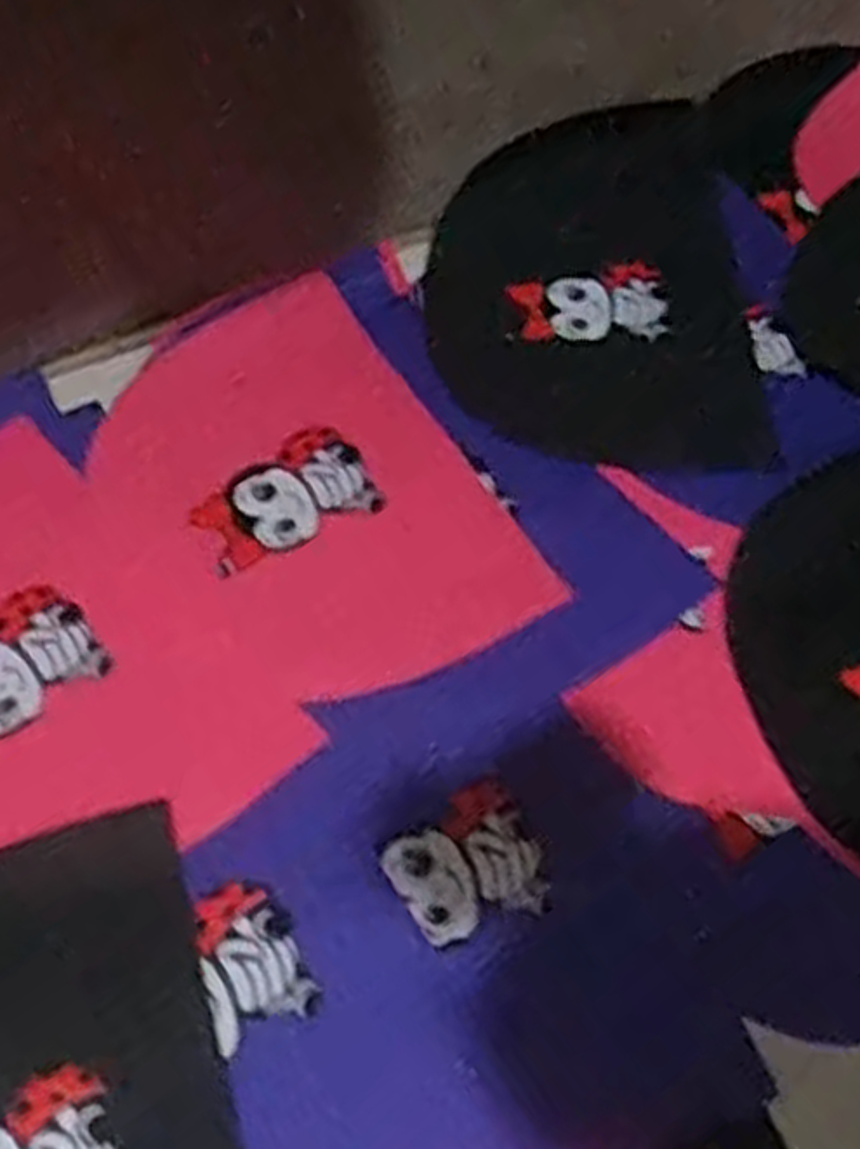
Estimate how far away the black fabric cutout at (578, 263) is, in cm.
82.7
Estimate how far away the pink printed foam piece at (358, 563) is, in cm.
74.3
